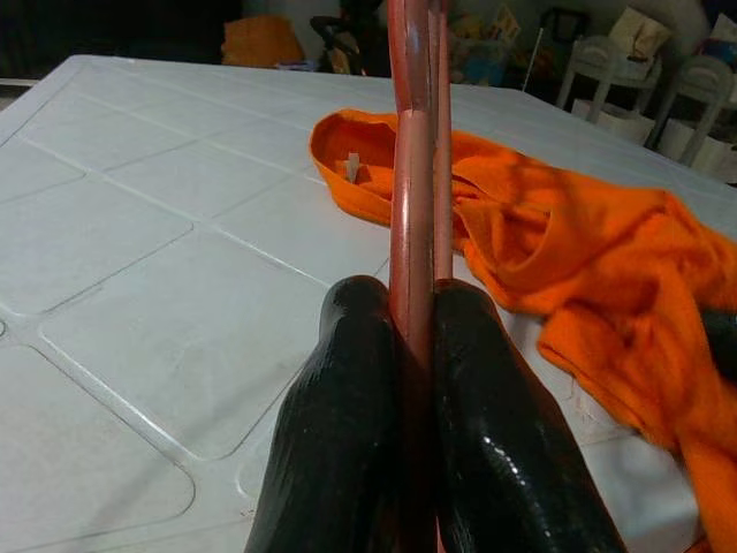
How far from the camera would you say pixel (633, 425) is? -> About 188mm
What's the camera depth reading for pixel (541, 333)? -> About 235mm
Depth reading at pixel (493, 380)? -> About 64mm
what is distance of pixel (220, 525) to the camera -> About 131mm
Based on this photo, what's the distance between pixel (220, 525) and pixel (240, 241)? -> About 172mm
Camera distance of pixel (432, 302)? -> About 84mm
